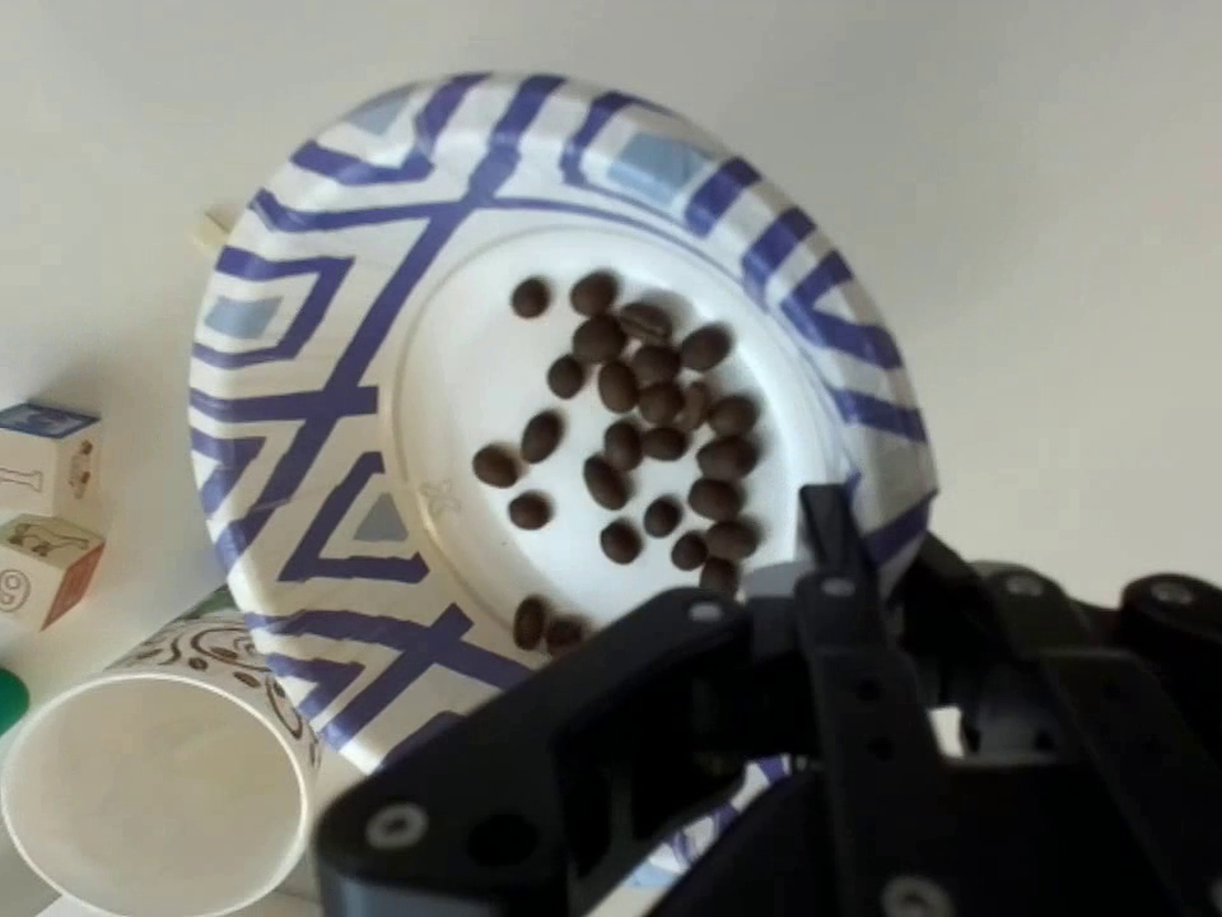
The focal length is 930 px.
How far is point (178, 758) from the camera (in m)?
0.348
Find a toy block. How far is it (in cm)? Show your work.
Pixel: (36, 441)
Endpoints: (23, 512), (42, 405)
Span in pixels = √((42 − 23)² + (512 − 405)²) = 109 px
Actual span ≈ 4.2 cm
Distance from the camera = focal length × actual span / span in pixels = 930 × 4.2 / 109 = 35.8 cm
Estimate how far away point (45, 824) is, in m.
0.290
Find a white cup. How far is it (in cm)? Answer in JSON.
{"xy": [159, 766], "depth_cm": 34.0}
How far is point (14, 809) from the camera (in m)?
0.281
